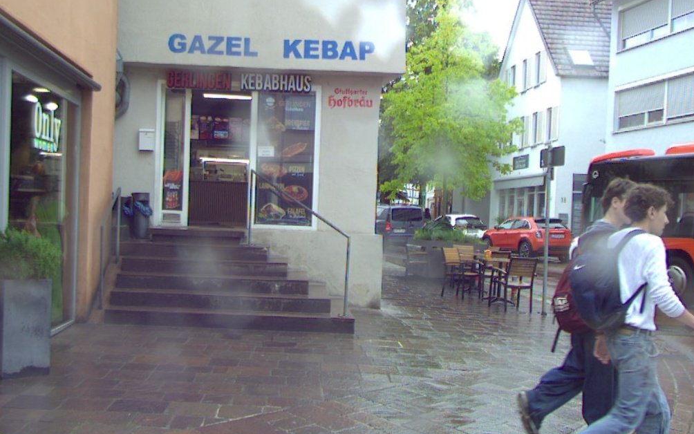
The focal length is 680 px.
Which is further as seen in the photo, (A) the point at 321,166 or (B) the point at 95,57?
(A) the point at 321,166

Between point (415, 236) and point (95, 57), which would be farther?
point (415, 236)

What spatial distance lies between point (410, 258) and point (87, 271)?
28.5 feet

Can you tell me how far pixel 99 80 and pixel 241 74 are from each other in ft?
8.29

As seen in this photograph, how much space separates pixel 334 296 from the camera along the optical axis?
409 inches

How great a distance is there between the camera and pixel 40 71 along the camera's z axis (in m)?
6.52

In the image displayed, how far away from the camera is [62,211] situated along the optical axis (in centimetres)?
788

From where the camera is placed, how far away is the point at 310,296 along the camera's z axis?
8.44 m

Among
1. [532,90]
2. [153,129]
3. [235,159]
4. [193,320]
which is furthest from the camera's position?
[532,90]

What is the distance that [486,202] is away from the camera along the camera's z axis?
40904 mm

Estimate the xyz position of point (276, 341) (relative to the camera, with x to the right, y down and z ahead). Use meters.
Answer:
(-0.86, 1.44, 8.10)

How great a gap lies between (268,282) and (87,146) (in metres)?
2.76

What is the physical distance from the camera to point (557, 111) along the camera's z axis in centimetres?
2955

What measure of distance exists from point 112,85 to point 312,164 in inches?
125

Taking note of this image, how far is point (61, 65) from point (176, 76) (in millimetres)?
3316

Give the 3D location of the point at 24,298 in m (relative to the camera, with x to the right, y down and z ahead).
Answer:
(-2.70, 0.66, 5.44)

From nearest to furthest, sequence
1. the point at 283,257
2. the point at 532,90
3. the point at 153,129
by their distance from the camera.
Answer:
the point at 283,257 < the point at 153,129 < the point at 532,90

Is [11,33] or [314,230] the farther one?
[314,230]

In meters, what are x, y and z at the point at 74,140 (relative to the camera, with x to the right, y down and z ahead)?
(-3.24, -0.87, 7.83)

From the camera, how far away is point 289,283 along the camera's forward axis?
8681 mm

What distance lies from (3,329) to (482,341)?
5.07 m

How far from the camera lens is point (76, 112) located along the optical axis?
7.84 meters

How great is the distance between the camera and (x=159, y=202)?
10.4 metres
